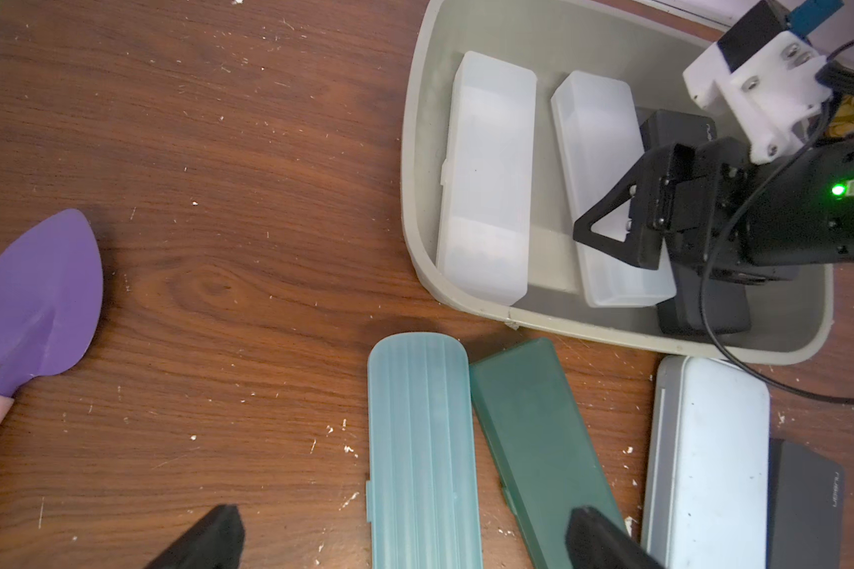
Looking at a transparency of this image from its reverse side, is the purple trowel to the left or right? right
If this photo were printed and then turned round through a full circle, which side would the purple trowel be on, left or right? left
